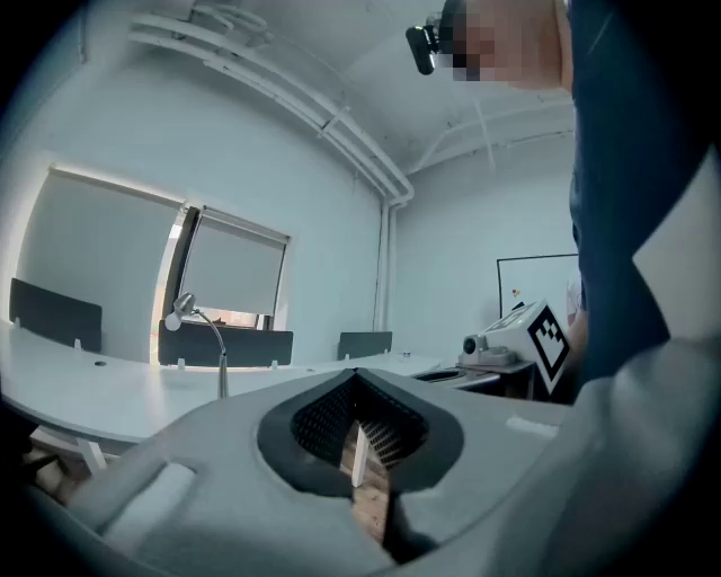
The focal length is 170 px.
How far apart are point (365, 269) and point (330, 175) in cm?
109.8

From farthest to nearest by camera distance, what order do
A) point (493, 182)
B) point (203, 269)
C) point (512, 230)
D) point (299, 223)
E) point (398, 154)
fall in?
point (398, 154), point (493, 182), point (512, 230), point (299, 223), point (203, 269)

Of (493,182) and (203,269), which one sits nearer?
(203,269)

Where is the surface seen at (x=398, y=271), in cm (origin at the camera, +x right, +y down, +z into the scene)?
(51.6, -20.3, 218.0)

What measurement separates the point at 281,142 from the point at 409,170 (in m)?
1.69

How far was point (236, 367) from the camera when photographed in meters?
0.81

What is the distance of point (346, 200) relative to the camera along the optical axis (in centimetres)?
174.4

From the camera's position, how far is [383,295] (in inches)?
77.81

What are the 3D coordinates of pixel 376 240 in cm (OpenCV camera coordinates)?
(22.8, -58.0, 209.3)

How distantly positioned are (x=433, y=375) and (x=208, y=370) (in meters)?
1.14

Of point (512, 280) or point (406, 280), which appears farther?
point (406, 280)

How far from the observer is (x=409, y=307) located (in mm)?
1996

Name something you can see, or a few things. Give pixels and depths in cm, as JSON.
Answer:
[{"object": "lamp", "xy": [223, 376], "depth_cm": 43.1}]

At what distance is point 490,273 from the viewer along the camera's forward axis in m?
1.55

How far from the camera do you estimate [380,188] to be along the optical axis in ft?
6.62

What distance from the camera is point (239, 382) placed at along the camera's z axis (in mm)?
684

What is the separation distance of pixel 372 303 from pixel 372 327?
0.27 metres

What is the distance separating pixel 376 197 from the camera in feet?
7.16
